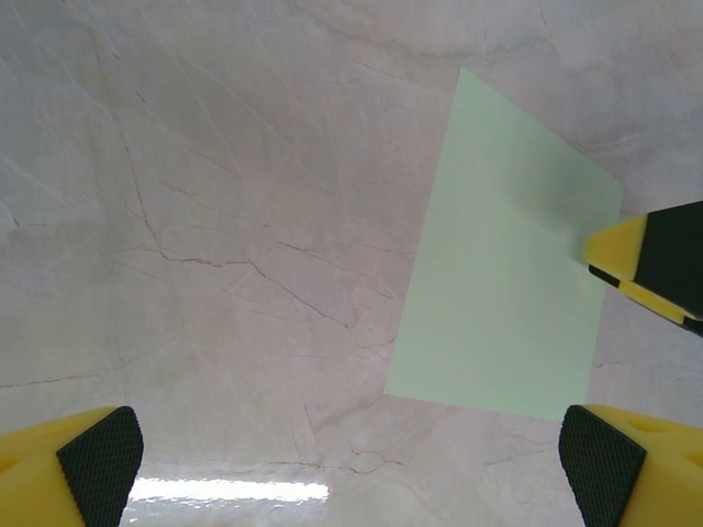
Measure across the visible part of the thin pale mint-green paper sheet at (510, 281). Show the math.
Actual size ≈ 18.8 cm
Endpoints: (482, 407), (546, 129)
Size in the image = √((546 - 482)² + (407 - 129)²) = 285 px
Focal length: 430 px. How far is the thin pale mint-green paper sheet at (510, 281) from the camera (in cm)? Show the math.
Distance from the camera = focal length × actual size / size in the image = 430 × 18.8 / 285 = 28.4 cm
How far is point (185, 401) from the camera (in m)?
0.17
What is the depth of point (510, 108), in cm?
27.0
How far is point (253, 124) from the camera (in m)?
0.18
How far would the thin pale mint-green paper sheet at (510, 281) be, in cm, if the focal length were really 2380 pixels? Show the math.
Distance from the camera = focal length × actual size / size in the image = 2380 × 18.8 / 285 = 157.0 cm
